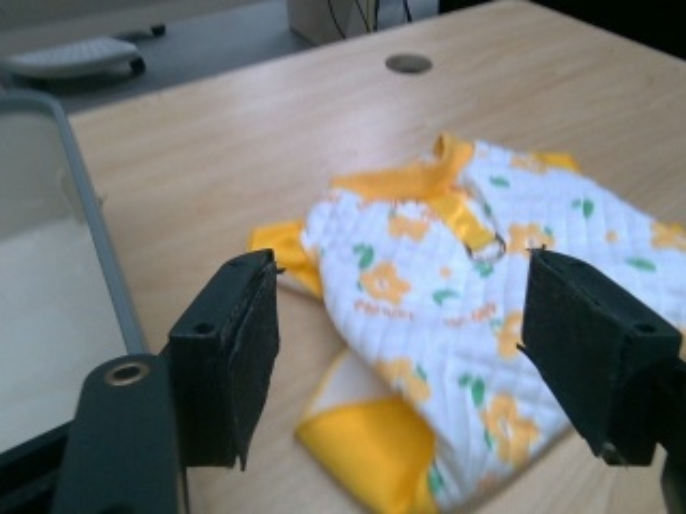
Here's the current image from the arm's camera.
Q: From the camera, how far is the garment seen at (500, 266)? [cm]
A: 26.0
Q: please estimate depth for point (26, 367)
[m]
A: 0.239
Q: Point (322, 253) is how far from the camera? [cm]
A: 26.8
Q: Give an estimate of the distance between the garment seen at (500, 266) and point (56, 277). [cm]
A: 26.2
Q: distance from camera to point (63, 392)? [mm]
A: 229
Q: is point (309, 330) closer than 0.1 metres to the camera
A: no
